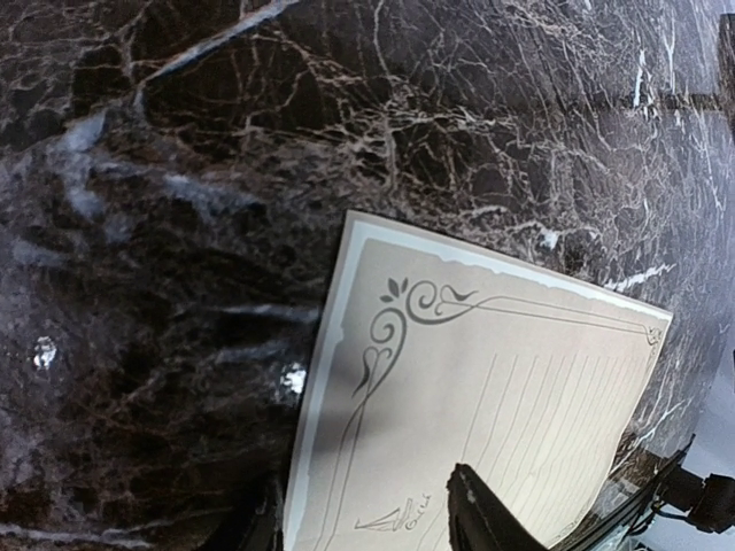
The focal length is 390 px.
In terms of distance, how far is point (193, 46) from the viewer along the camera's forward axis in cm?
6.3

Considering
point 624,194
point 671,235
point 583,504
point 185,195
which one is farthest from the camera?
point 583,504

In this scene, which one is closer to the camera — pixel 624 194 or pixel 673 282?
pixel 624 194

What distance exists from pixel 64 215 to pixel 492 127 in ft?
0.351

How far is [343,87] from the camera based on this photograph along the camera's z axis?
0.262 ft

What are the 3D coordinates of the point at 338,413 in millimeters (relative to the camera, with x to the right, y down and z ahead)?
(-5, 35, 98)

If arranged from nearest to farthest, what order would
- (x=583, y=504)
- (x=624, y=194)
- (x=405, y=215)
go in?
(x=405, y=215) → (x=624, y=194) → (x=583, y=504)

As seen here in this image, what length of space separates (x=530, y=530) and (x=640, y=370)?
12.6 centimetres

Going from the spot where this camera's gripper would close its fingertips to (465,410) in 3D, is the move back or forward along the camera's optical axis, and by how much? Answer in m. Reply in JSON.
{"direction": "forward", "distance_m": 0.030}

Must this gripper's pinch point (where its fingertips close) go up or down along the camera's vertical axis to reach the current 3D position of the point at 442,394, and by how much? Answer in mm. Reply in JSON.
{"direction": "up", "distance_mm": 18}

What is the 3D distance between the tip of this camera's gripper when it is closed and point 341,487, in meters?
0.016

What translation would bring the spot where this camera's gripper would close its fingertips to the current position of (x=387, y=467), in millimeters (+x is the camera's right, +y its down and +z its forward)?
(7, 4, 19)

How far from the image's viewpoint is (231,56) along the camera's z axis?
0.221 ft

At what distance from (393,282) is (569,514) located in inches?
9.79

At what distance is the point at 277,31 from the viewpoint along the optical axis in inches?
2.75

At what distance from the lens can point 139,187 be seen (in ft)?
0.214

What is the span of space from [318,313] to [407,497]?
0.253 feet

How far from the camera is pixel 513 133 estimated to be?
0.351 ft

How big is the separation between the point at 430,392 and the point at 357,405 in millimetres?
24

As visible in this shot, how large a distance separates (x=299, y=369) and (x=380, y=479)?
1.97 inches

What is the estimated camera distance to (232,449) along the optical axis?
3.39 inches

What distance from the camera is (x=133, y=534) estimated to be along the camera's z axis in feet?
0.252

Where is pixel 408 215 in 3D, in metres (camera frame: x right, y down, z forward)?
(0.012, -0.015, 0.095)

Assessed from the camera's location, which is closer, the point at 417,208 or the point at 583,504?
the point at 417,208

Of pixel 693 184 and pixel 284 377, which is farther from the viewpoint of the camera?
pixel 693 184

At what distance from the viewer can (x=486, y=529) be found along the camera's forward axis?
0.204 feet

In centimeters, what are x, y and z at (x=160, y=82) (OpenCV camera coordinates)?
(-3.8, -3.7, 6.2)
